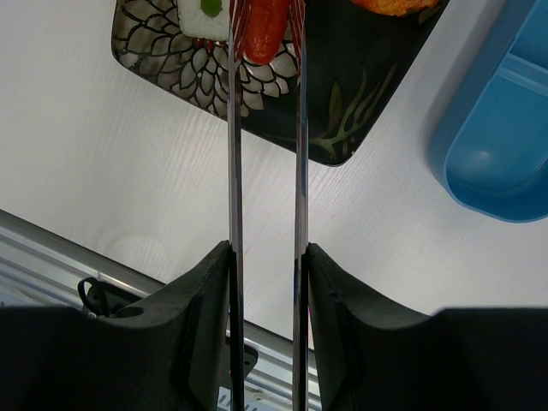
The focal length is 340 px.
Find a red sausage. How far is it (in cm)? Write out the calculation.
Location: (267, 23)
Edges: (246, 26), (283, 34)
Size in the image = √((283 - 246)² + (34 - 26)²) = 38 px
Real size ≈ 2.5 cm
Distance from the camera = focal length · real size / size in the image = 340 · 2.5 / 38 = 22.4 cm
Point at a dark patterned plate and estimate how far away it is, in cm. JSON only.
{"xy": [362, 51], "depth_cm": 23.2}
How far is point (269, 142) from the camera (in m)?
0.278
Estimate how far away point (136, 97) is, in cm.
27.1
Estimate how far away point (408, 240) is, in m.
0.305
